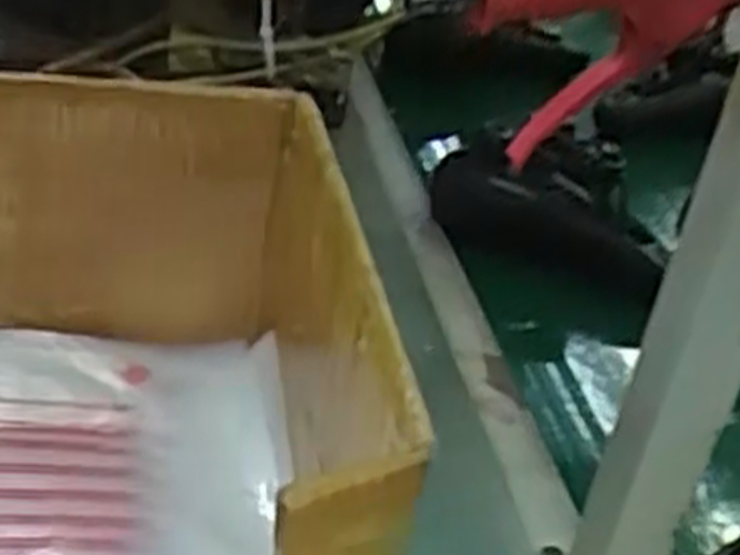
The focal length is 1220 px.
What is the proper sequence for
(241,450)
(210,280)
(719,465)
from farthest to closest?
(719,465) → (210,280) → (241,450)

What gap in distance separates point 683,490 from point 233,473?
0.271 meters

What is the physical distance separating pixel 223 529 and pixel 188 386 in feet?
0.492

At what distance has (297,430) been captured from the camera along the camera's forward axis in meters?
0.737

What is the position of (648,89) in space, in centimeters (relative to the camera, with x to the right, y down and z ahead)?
(27.4, -18.3, 126.9)

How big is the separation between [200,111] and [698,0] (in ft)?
1.141

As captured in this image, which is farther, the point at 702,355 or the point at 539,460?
the point at 539,460

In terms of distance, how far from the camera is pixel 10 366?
2.659 feet

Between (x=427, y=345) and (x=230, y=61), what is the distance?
357 mm

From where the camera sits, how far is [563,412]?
927 millimetres

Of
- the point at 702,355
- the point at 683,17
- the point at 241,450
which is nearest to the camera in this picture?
the point at 683,17

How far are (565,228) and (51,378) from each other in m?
0.471

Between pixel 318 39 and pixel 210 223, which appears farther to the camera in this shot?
pixel 318 39

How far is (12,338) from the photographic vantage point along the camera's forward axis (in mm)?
831

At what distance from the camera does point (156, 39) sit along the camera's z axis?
1101mm

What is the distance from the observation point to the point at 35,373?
0.811 meters

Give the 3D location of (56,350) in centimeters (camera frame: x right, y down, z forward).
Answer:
(-21.6, 5.0, 82.9)

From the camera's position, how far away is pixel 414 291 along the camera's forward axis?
0.966 metres

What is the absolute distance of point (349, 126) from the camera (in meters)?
1.214

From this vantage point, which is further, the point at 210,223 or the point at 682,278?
the point at 210,223

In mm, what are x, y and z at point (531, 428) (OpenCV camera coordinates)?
(116, 110, 891)

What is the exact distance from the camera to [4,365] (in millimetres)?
810

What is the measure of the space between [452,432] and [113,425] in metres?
0.250
